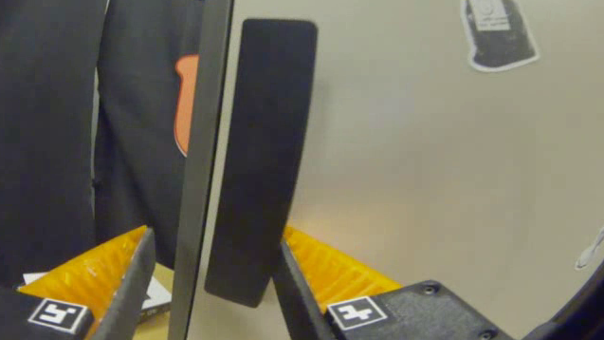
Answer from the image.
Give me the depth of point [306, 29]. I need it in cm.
10.6 centimetres
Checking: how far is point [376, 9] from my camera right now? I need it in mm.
128 millimetres
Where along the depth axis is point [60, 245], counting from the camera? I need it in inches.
27.8 inches
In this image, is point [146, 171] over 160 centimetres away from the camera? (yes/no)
No
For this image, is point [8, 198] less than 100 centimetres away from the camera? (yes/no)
Yes
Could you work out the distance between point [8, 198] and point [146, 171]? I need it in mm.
401 millimetres
